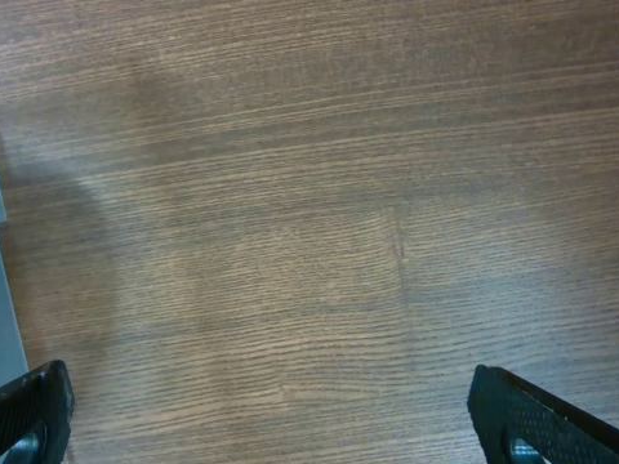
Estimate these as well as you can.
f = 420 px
Please report the distance between the lens and the spot at 486,442. -> Around 92 millimeters
What's the range from the camera to the spot at 94,437? -> Around 222 millimeters
I want to know how far the spot at 228,19 is from the spot at 41,49. -> Around 118 millimeters
Let me know the depth of the spot at 228,19. -> Around 256 millimeters
Estimate the distance from the camera to the spot at 41,49. -> Around 248 millimeters
